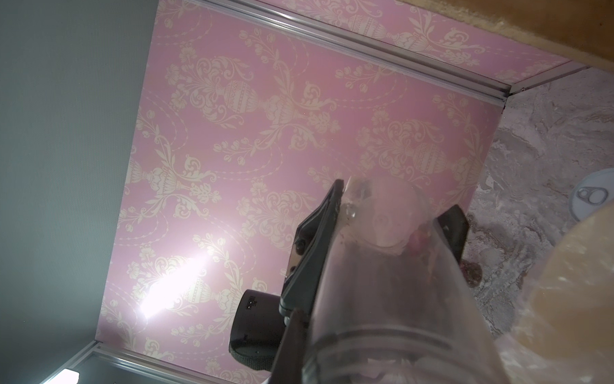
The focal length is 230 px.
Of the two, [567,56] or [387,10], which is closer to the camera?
[567,56]

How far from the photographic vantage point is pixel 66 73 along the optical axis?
26.19 inches

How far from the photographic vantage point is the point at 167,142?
66.4cm

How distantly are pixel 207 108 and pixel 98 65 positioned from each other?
1.118 ft

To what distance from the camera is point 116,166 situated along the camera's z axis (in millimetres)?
688

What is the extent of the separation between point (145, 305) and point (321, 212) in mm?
850

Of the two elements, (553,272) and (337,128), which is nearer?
(553,272)

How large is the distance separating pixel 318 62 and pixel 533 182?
0.54 m

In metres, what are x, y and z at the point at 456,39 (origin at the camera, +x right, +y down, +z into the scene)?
(0.326, -0.309, 0.500)

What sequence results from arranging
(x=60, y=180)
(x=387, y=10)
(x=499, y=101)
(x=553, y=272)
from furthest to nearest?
(x=60, y=180) → (x=499, y=101) → (x=387, y=10) → (x=553, y=272)

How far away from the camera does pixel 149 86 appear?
0.65 m

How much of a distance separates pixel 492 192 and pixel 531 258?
0.17 m

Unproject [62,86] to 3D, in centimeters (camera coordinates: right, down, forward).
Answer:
(-71.9, -28.9, 67.0)

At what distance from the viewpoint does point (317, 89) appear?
632mm

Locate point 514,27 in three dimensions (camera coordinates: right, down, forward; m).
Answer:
(0.146, -0.108, 0.161)

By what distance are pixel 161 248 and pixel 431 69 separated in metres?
0.91

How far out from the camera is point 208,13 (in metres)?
0.61

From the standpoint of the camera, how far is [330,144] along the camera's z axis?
65.1cm

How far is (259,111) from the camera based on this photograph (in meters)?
0.65

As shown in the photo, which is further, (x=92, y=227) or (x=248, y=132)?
(x=92, y=227)

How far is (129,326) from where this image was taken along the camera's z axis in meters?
0.74

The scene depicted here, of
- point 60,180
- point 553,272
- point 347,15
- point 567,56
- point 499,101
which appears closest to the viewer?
point 553,272

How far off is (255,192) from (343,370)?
2.079ft
